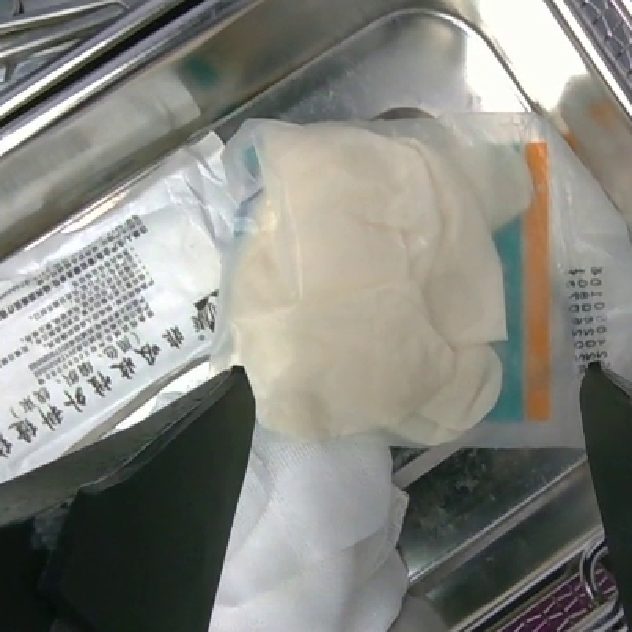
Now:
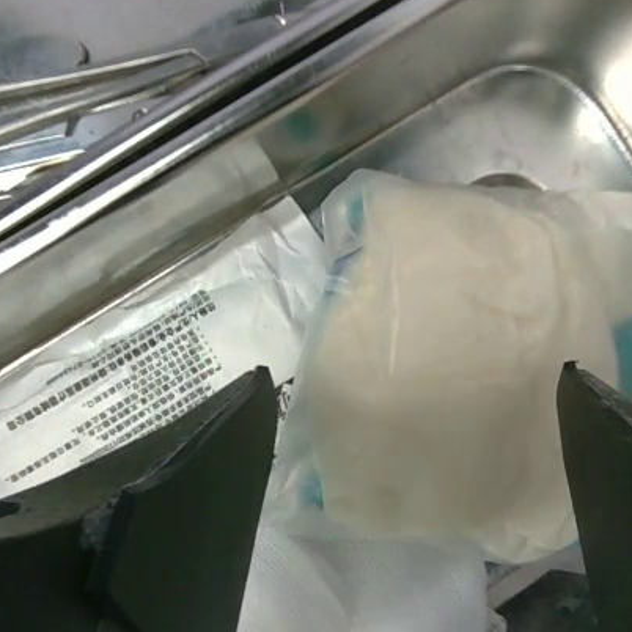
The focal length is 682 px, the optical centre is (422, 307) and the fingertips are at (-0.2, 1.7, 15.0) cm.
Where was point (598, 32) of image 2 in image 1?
out of view
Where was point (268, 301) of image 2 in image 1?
[194, 224]
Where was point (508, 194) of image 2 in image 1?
[388, 125]
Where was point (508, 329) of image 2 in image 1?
[396, 242]
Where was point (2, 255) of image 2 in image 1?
out of view
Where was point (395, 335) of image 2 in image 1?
[299, 259]
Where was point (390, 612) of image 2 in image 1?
[305, 487]
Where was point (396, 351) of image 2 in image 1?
[302, 272]
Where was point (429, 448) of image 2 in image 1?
[341, 354]
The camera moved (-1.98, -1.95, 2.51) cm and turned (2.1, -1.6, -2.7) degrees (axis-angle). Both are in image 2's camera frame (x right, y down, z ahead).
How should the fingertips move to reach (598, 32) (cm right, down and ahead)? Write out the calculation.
In image 1: out of view, so can't triangulate
Estimated depth ≈ 15.5 cm
Right of the camera = (x − centre x) × depth ÷ focal length = (598 − 422) × 15.5 ÷ 682 = 4.0 cm
Down from the camera = (y − centre y) × depth ÷ focal length = (32 − 307) × 15.5 ÷ 682 = -6.2 cm
From the fingertips = (right, down, depth) − fingertips = (4.0, -6.2, 15.5) − (-0.2, 1.7, 15.0) = (4.2, -7.9, 0.5) cm
Between the fingers? no
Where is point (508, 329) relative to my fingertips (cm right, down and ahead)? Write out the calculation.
In image 1: (396, 242)
Lens distortion: small
Corrected for the turn = (396, 242) rotated by (-2.1, 1.6, 2.7) degrees = (418, 266)
Disparity in x = 418 − 508 = -90 px
Pixels from centre = 418 − 422 = -4 px
Depth = (focal length × move right − pixels from centre × move ahead) ÷ disparity = (682 × (-1.98) − (-4) × 2.51) ÷ (-90) = (-1350.36 − (-10.04)) ÷ (-90) = -1340.32 ÷ (-90) = 14.9 cm
Right of the camera = (x − centre x) × depth ÷ focal length = (508 − 422) × 14.9 ÷ 682 = 1.9 cm
Down from the camera = (y − centre y) × depth ÷ focal length = (329 − 307) × 14.9 ÷ 682 = 0.5 cm
From the fingertips = (right, down, depth) − fingertips = (1.9, 0.5, 14.9) − (-0.2, 1.7, 15.0) = (2.1, -1.2, -0.1) cm
Between the fingers? maybe
